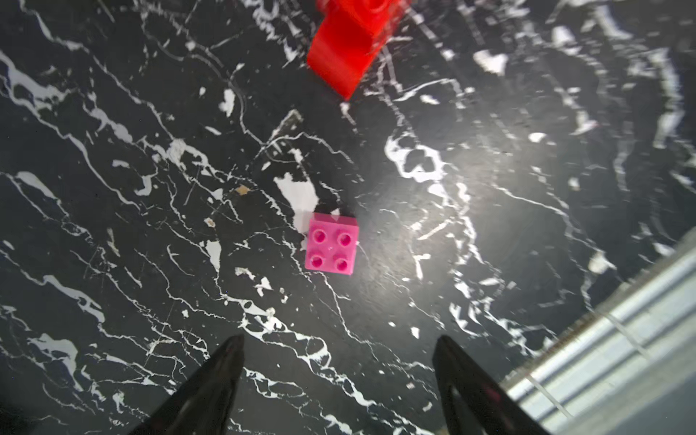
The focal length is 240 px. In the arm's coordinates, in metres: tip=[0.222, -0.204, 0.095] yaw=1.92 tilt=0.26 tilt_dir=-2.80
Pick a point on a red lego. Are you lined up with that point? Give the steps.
Red lego: pixel (363, 23)
Going straight down, the gripper lands at: (339, 274)
Offset right in the image ≈ 0.010 m
Offset up in the image ≈ 0.117 m
Image right, in the arm's axes = (cos(yaw), sin(yaw)) = (cos(1.92), sin(1.92)) = (-0.342, 0.940)
Image up, in the arm's axes = (-sin(yaw), cos(yaw)) = (-0.940, -0.342)
Move = offset right × image right + offset up × image up = 0.010 × (-0.342, 0.940) + 0.117 × (-0.940, -0.342) = (-0.113, -0.031) m
Target = tip + move = (0.222, -0.204) + (-0.113, -0.031) = (0.109, -0.235) m
Distance to move = √((-0.113)² + (-0.031)²) = 0.117 m
Lined up (within 0.02 m)? 0.117 ≥ 0.02, so no
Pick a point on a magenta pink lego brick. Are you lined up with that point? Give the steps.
Magenta pink lego brick: pixel (332, 237)
Going straight down, the gripper lands at: (339, 274)
Offset right in the image ≈ -0.005 m
Offset up in the image ≈ 0.022 m
Image right, in the arm's axes = (cos(yaw), sin(yaw)) = (cos(1.92), sin(1.92)) = (-0.342, 0.940)
Image up, in the arm's axes = (-sin(yaw), cos(yaw)) = (-0.940, -0.342)
Move = offset right × image right + offset up × image up = -0.005 × (-0.342, 0.940) + 0.022 × (-0.940, -0.342) = (-0.019, -0.012) m
Target = tip + move = (0.222, -0.204) + (-0.019, -0.012) = (0.203, -0.216) m
Distance to move = √((-0.019)² + (-0.012)²) = 0.022 m
Lined up (within 0.02 m)? 0.022 ≥ 0.02, so no
